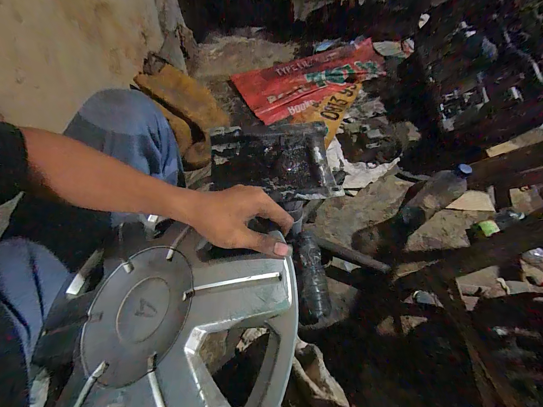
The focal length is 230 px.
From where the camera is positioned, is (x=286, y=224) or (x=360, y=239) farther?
(x=360, y=239)

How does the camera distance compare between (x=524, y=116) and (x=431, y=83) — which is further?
(x=431, y=83)

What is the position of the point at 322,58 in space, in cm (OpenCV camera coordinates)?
(28.6, -81.1, 130.1)

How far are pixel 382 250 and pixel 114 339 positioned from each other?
769mm

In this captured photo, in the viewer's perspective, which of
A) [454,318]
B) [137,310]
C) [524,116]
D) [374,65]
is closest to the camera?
[137,310]

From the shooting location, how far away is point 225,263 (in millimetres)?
263

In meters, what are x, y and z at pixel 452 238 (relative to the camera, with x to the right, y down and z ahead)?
(0.636, 0.123, 0.821)

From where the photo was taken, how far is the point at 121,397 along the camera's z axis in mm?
217

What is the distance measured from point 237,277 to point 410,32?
1.689m

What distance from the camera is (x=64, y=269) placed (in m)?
0.348

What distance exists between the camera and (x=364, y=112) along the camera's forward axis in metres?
1.077

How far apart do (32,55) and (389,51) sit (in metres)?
1.624

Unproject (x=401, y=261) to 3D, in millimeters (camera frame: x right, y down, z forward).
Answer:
(431, 194, 774)

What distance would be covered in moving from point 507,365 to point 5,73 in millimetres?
1164

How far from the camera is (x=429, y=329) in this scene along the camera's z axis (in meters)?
0.626

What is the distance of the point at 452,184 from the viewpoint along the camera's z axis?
864 millimetres

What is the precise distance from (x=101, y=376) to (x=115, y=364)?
0.015m

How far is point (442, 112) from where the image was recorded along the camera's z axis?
879mm

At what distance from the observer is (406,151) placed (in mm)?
940

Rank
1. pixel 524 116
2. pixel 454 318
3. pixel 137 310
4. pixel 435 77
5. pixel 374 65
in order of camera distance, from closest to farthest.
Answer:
pixel 137 310 < pixel 454 318 < pixel 524 116 < pixel 435 77 < pixel 374 65

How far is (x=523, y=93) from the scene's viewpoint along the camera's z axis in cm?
72.9

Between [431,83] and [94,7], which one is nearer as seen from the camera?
[94,7]

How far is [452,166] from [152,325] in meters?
1.059
